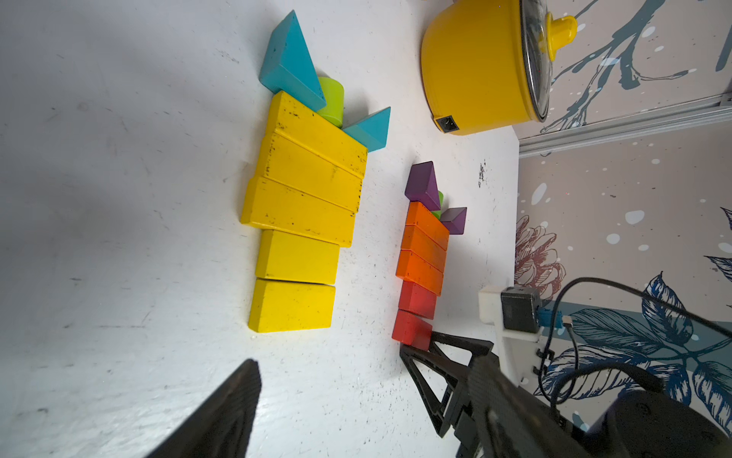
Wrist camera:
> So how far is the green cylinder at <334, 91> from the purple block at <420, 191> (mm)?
Just about 142 mm.
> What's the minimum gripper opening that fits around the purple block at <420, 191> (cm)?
3.6 cm
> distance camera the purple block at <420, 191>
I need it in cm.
I'd estimate 29.6 cm.
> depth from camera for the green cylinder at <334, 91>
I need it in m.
0.208 m, roughly.
